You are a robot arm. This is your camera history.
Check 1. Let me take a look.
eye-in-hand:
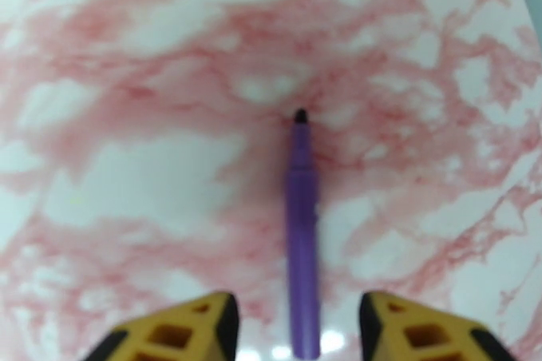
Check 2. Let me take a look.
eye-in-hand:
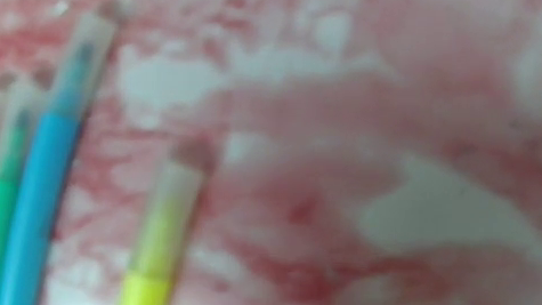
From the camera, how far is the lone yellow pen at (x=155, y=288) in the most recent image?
Approximately 14.3cm

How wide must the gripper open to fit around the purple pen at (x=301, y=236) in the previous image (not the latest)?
Approximately 1.3cm

